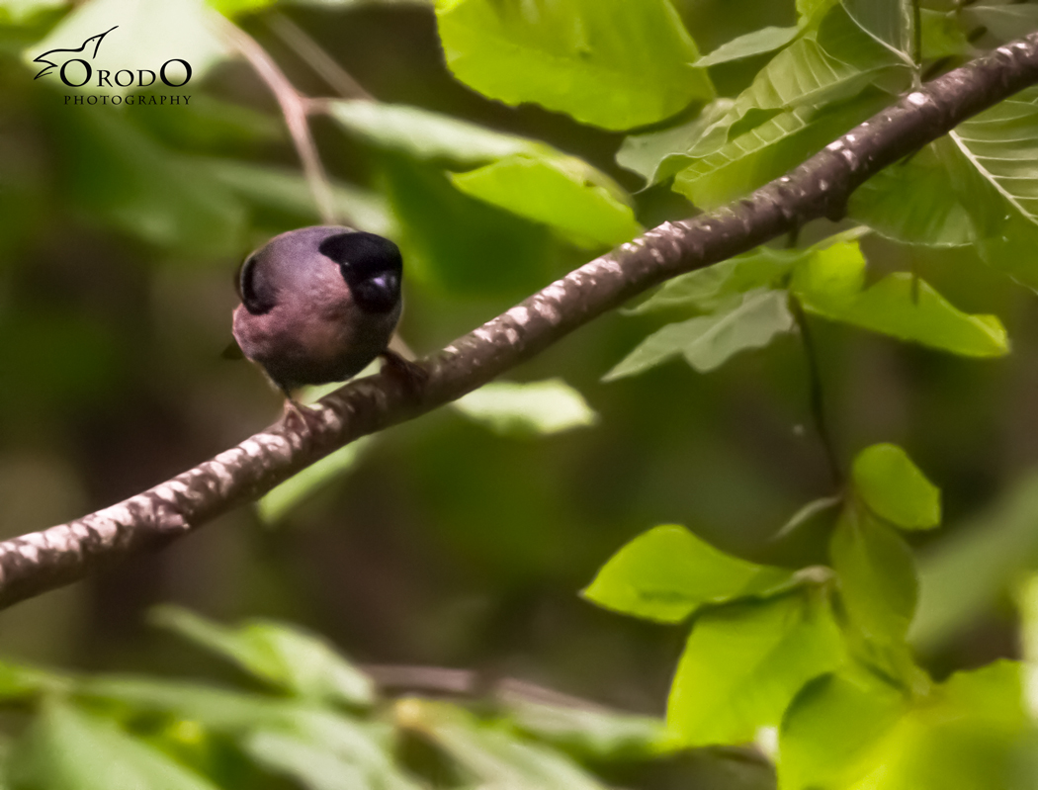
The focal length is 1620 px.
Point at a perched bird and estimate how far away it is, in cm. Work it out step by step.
Location: (317, 305)
Edges: (245, 354), (398, 250)
Apparent span = sqrt((398 - 245)^2 + (354 - 250)^2) = 185 px
True span: about 6.8 cm
Depth = focal length * true span / apparent span = 1620 * 6.8 / 185 = 59.5 cm
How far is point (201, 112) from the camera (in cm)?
72.1
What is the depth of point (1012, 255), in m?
0.40
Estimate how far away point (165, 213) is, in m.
0.66
